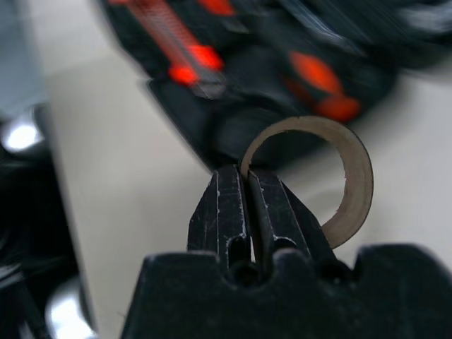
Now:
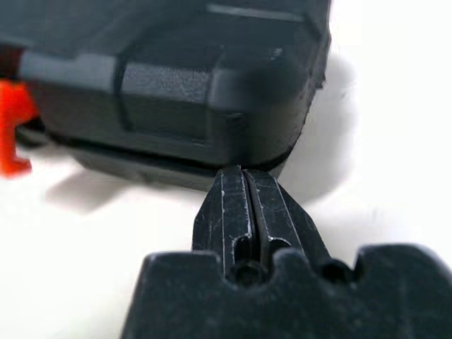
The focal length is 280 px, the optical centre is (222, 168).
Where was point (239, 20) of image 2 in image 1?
out of view
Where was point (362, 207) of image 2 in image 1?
out of view
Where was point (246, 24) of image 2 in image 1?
out of view
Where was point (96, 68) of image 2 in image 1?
out of view
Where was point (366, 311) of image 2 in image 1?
on the gripper
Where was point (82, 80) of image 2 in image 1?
out of view
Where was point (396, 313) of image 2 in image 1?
on the gripper
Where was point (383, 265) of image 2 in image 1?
on the gripper
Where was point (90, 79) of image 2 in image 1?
out of view
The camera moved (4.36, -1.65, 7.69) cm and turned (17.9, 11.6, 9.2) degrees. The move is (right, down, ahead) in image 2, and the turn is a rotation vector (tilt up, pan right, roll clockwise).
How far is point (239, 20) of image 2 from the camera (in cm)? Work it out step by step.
Match in image 1: out of view, so can't triangulate
Estimated depth ≈ 10.9 cm
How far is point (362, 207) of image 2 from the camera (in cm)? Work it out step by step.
Match in image 1: out of view, so can't triangulate
Estimated depth ≈ 12.2 cm
